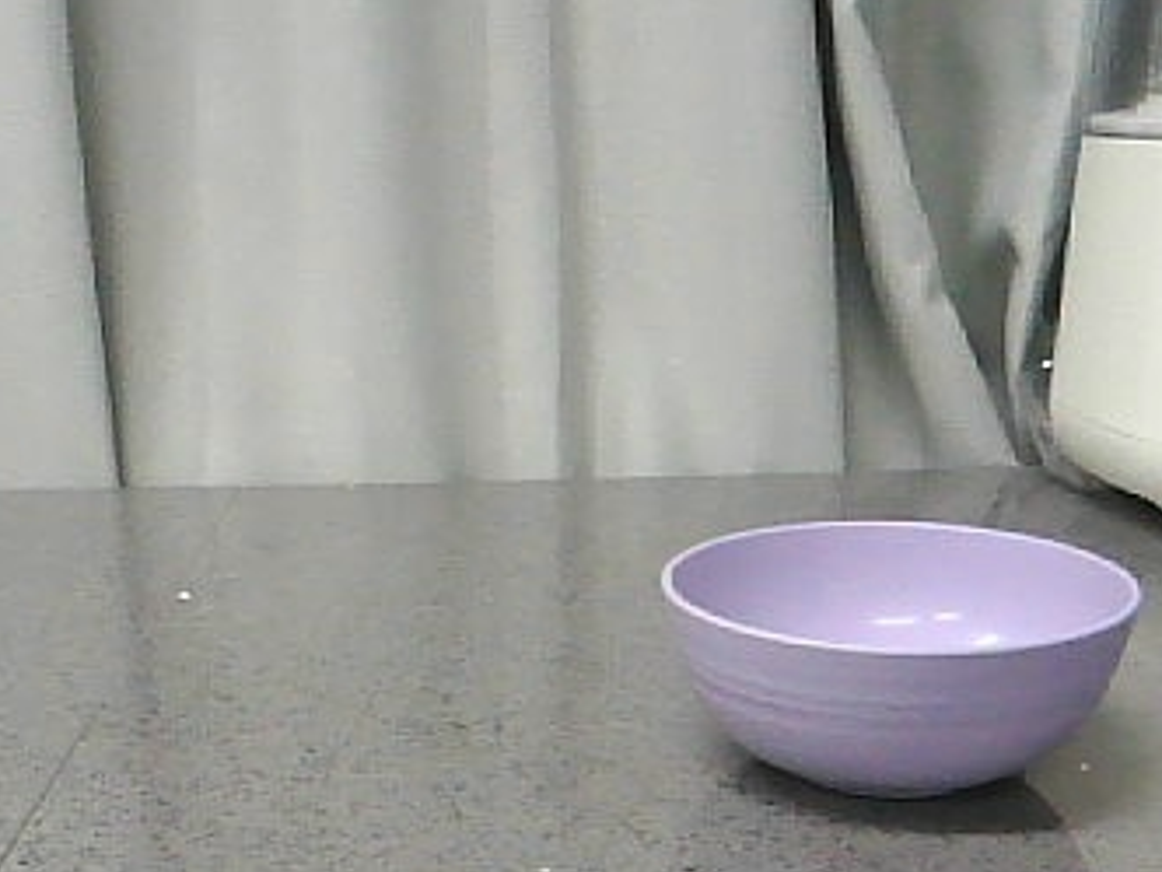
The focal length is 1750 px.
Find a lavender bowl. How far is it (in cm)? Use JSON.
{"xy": [897, 660], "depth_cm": 45.0}
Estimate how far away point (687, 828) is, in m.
0.494
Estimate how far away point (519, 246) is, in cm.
89.5
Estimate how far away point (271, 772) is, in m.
0.544
